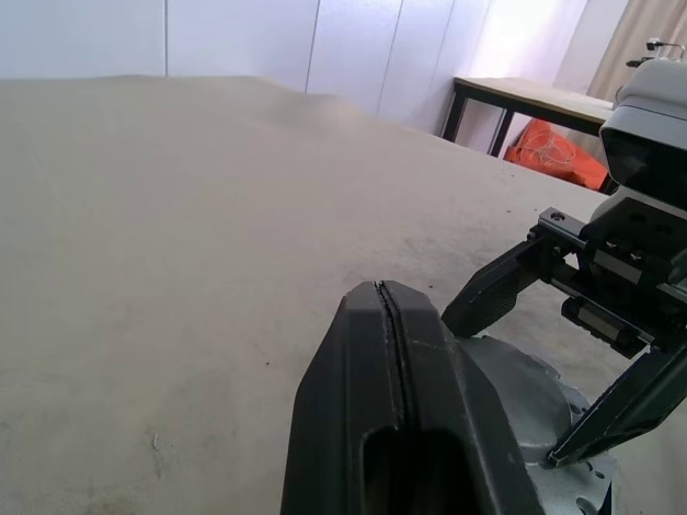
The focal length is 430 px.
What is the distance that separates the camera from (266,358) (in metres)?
0.182

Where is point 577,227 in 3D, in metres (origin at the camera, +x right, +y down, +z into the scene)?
(0.099, -0.013, 0.183)

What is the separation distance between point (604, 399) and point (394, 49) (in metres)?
1.020

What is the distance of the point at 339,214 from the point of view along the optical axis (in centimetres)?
32.7

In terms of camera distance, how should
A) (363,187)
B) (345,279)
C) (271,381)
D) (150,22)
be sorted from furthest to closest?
(150,22)
(363,187)
(345,279)
(271,381)

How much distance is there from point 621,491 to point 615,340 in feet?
0.178

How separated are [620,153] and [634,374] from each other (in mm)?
76

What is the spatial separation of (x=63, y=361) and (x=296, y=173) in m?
0.259

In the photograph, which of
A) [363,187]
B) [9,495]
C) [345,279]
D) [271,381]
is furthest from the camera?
[363,187]

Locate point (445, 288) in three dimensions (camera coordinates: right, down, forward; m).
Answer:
(0.063, 0.019, 0.268)

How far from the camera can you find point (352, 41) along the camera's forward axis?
0.900 m

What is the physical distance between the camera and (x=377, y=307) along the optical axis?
0.079 m

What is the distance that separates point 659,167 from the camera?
0.463 feet

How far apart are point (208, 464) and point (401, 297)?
9.6 cm

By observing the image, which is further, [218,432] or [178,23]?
[178,23]

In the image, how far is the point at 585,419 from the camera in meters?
0.141

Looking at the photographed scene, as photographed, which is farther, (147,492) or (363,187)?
(363,187)

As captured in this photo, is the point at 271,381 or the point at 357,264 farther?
the point at 357,264

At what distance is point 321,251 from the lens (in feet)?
0.886

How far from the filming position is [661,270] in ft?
0.512

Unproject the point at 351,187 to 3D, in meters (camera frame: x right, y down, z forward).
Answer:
(0.007, -0.061, 0.380)

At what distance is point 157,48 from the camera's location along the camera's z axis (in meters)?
0.617

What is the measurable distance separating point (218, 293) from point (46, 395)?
0.271 feet
